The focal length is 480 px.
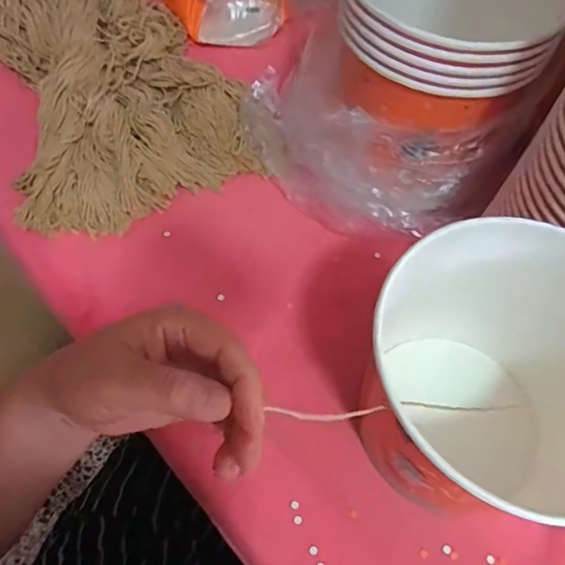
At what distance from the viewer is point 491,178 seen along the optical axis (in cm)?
42.1

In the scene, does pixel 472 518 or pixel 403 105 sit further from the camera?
pixel 403 105

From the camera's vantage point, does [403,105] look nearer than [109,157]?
Yes

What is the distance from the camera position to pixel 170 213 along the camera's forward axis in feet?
1.440

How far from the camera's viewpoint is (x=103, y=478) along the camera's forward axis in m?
0.539

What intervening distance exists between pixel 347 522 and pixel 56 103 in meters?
0.422

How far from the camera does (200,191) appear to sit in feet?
1.479

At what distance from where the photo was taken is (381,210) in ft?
1.331

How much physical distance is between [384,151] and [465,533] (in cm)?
29.2

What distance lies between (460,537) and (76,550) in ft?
1.220

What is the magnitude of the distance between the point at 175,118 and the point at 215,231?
0.121 m

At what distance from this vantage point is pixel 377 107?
0.380 m

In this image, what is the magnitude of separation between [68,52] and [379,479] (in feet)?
1.512

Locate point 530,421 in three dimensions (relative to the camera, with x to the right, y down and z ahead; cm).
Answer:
(18.0, 10.2, 34.4)

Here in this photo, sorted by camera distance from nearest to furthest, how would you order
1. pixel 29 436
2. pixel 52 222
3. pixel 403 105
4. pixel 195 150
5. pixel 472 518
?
1. pixel 29 436
2. pixel 472 518
3. pixel 403 105
4. pixel 52 222
5. pixel 195 150

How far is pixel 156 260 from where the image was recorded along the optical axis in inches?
16.41

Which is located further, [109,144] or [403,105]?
[109,144]

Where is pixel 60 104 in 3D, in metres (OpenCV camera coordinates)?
(-0.196, -0.156, 0.437)

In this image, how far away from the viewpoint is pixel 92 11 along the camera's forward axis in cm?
50.1

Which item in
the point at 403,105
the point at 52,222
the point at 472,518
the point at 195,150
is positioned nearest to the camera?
the point at 472,518

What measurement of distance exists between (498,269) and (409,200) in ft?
0.422

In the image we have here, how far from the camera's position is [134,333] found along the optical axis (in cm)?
22.4

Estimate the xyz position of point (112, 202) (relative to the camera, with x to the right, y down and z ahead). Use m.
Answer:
(-0.150, -0.069, 0.430)
